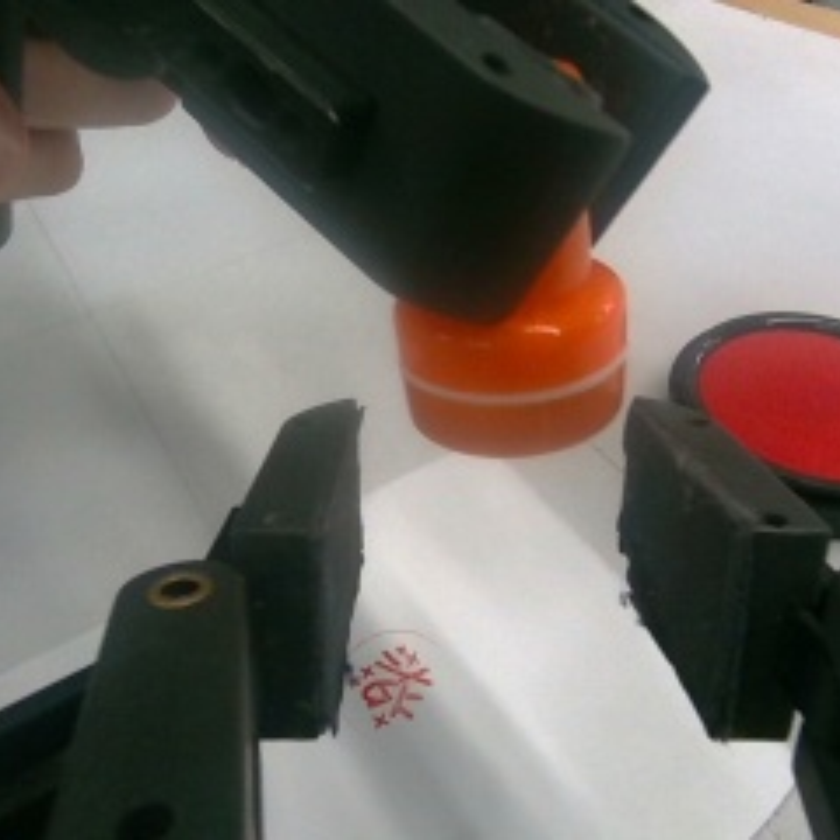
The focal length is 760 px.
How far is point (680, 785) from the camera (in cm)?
13.4
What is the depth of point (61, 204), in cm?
29.9
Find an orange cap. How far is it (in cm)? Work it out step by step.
Pixel: (512, 379)
Edges: (411, 407), (625, 310)
Apparent span = √((625 − 411)² + (407 − 310)²) = 235 px
Real span ≈ 2.5 cm
Depth = focal length × real span / apparent span = 760 × 2.5 / 235 = 8.1 cm
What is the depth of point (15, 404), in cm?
21.7
